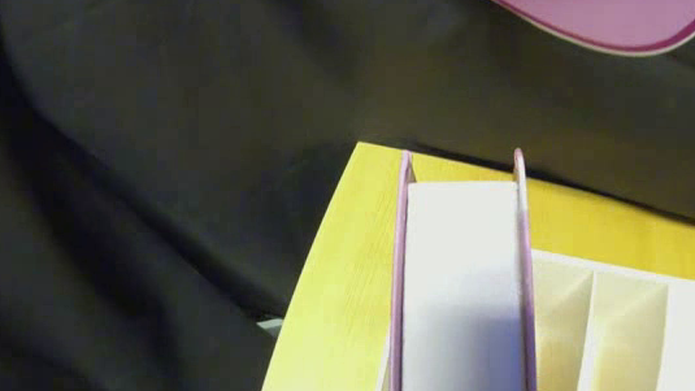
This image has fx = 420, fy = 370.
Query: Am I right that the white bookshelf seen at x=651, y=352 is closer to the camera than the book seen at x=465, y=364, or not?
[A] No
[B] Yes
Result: [A] No
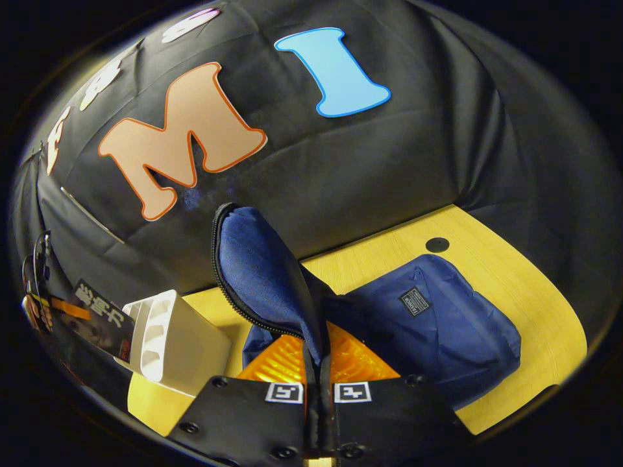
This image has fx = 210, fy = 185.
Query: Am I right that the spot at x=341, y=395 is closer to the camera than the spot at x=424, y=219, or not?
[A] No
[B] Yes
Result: [B] Yes
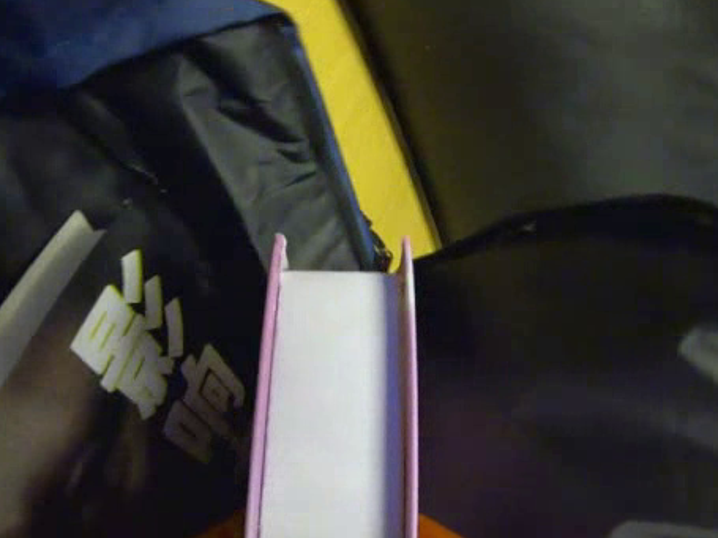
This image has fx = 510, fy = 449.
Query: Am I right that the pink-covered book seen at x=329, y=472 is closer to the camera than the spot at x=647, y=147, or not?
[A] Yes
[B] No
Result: [A] Yes
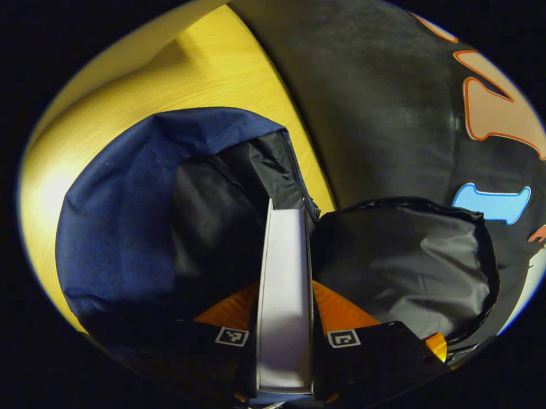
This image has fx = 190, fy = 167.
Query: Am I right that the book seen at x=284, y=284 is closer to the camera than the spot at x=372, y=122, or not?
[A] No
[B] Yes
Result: [B] Yes
